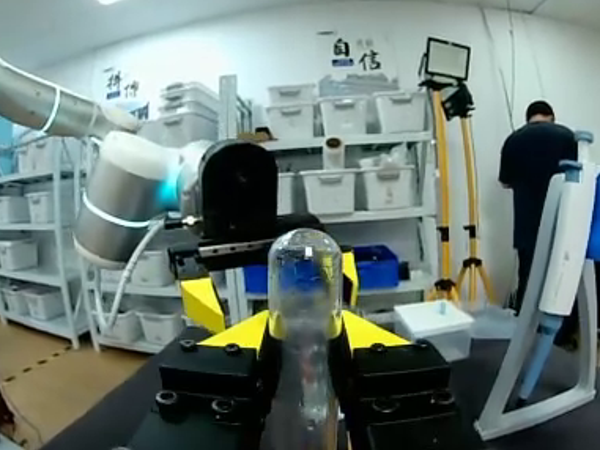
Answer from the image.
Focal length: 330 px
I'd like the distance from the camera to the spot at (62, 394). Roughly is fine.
137 cm, roughly.
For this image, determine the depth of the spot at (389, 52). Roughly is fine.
Estimated at 220 cm.
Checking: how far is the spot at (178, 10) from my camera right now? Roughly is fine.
About 214 cm from the camera.
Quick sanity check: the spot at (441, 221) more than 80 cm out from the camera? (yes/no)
yes
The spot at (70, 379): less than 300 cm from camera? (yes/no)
yes
